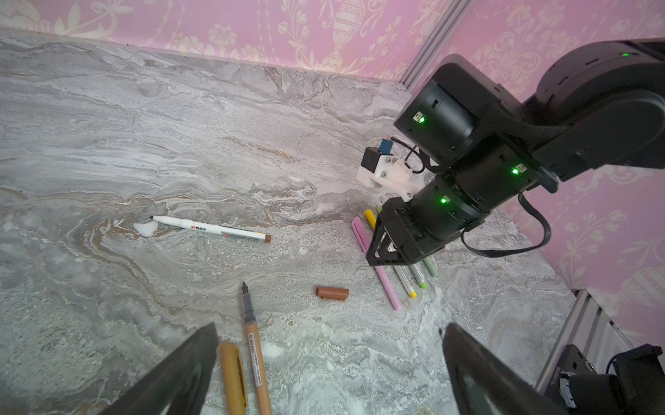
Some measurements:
For the fingertips to be even with the brown cap at (329, 293), the arm must advance 15.1 cm.
To grasp the tan pen at (250, 320), the jaws have to slide left.
The Euclidean distance from the gripper fingertips to the pink pen at (356, 225) is 27.9 cm.
The fingertips would draw even with the tan pen at (250, 320) after a forward move of 10.4 cm.
